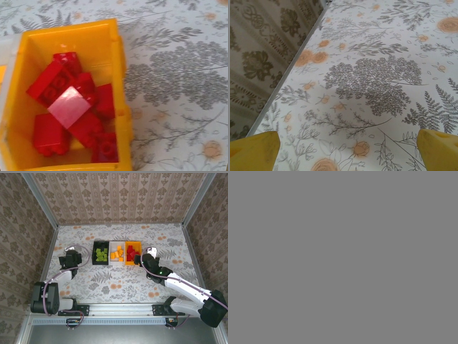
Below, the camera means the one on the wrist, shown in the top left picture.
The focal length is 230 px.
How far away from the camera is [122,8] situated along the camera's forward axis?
15.36 inches

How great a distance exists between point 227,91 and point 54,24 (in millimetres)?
294

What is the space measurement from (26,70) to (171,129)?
181mm

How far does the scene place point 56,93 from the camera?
0.258 metres

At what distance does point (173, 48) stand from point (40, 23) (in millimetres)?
240

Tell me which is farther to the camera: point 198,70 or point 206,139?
point 198,70

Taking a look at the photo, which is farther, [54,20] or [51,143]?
[54,20]

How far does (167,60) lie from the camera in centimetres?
32.0

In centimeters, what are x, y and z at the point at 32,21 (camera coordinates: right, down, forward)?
(-15.0, -11.7, 41.1)

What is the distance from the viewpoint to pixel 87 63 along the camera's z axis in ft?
1.040

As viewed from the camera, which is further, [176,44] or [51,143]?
[176,44]

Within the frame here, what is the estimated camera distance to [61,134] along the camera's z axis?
9.81 inches

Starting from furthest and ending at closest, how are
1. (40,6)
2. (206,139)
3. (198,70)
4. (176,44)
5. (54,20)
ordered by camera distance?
(40,6), (54,20), (176,44), (198,70), (206,139)

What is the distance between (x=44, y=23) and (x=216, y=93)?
0.305 meters

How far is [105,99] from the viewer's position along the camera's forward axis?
0.866 ft

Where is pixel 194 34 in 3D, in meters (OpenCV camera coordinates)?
(0.119, -0.076, 0.337)

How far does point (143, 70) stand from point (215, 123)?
0.374 ft

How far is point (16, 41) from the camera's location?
10.84 inches

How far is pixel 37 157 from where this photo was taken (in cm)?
24.7

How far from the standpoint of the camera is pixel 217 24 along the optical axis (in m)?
0.339

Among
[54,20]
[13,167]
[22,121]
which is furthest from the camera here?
[54,20]

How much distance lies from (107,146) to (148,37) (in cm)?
18.2

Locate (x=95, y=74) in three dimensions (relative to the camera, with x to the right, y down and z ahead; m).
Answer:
(-0.026, -0.016, 0.321)
